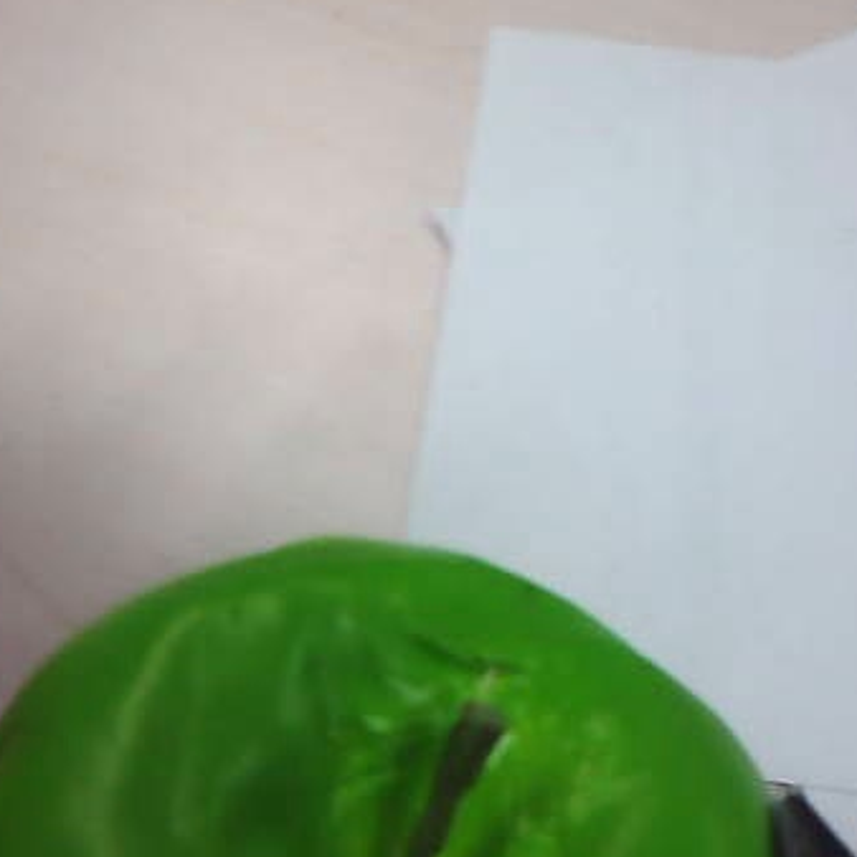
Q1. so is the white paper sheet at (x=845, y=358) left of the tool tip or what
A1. No.

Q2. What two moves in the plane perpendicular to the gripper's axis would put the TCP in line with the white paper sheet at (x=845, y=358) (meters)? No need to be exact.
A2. Right by 0.09 meters, then down by 0.04 meters.

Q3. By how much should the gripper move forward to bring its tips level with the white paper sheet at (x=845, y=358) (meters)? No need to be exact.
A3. ~0.15 meters.

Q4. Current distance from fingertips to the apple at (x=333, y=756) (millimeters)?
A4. ~7 millimeters.

